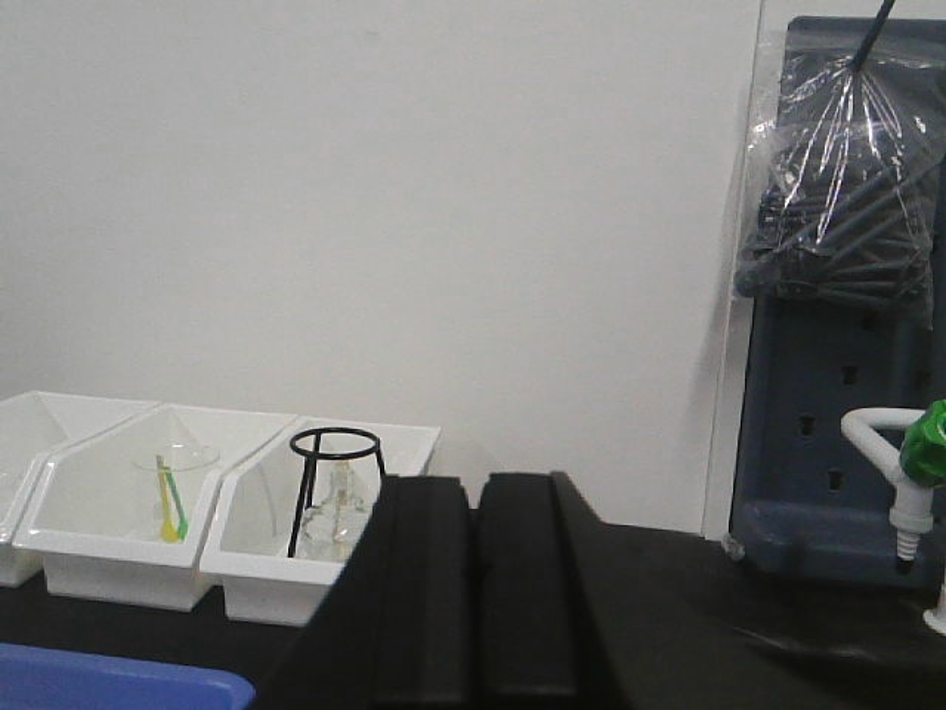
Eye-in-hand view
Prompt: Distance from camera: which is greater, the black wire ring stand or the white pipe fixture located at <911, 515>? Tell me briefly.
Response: Farther: the black wire ring stand

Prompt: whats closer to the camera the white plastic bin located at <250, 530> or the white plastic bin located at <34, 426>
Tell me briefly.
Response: Looks like the white plastic bin located at <250, 530>.

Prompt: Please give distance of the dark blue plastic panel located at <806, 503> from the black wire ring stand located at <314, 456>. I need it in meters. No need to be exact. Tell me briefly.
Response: Somewhere around 0.50m.

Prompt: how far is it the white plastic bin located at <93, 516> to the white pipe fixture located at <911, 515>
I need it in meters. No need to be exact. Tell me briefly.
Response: ~0.65m

